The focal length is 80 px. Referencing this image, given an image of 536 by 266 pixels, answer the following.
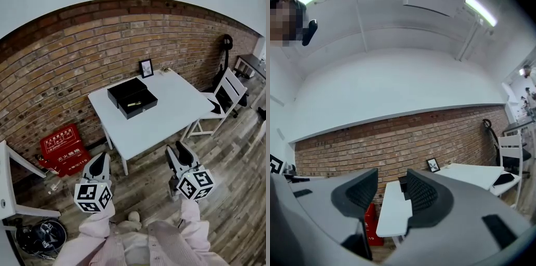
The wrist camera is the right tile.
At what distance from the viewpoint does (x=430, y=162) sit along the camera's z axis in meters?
0.82

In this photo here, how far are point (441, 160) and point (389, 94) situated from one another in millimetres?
979

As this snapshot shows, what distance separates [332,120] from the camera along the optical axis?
0.68 metres

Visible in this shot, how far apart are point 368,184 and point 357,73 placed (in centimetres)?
143.5

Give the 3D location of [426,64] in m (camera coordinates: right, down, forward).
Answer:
(0.457, -1.209, 1.112)

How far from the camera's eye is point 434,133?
3.079 feet

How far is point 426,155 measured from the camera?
857mm

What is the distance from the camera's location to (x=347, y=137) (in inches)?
31.41

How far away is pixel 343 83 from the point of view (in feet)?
2.70

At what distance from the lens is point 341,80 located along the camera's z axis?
83.5cm

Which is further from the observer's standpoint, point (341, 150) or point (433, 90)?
point (433, 90)

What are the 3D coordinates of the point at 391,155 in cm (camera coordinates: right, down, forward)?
(-11.6, 24.3, 81.4)

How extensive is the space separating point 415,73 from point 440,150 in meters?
1.11

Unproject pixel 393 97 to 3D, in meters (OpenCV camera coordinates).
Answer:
(-0.102, -0.398, 0.836)

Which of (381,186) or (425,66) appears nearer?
(381,186)

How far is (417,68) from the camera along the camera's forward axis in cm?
103.9

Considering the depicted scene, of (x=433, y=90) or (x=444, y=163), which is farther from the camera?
(x=433, y=90)

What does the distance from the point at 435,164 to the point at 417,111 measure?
618 mm

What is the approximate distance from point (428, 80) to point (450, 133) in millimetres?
779

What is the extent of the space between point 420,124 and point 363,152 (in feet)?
2.42

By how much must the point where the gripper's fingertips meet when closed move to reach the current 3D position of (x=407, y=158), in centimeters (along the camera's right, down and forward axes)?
(7.2, 22.0, 72.1)

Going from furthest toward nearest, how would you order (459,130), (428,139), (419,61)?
(419,61) > (459,130) > (428,139)

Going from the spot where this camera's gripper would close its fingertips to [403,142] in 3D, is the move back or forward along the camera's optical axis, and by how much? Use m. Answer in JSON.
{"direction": "forward", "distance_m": 0.760}

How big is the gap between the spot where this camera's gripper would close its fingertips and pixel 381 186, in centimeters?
82.1

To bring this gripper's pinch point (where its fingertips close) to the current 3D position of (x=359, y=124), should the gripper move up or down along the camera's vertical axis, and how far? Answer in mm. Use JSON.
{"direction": "up", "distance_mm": 148}

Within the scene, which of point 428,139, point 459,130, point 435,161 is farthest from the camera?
point 459,130

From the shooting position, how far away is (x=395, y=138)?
0.87 meters
